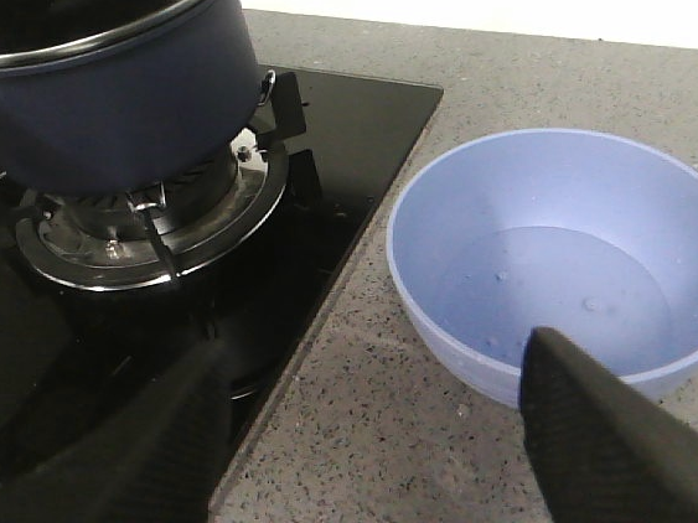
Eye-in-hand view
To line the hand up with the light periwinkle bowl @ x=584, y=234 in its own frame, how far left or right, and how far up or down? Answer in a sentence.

The sideways and vertical offset from the gripper's axis to the light periwinkle bowl @ x=584, y=234 is 11 cm right and 5 cm down.

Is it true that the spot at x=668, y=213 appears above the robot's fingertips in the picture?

Yes.

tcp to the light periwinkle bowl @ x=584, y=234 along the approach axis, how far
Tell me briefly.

20 cm in the pointing direction.

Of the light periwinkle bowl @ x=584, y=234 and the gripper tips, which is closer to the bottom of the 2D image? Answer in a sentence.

The gripper tips are closer to the bottom edge than the light periwinkle bowl @ x=584, y=234.

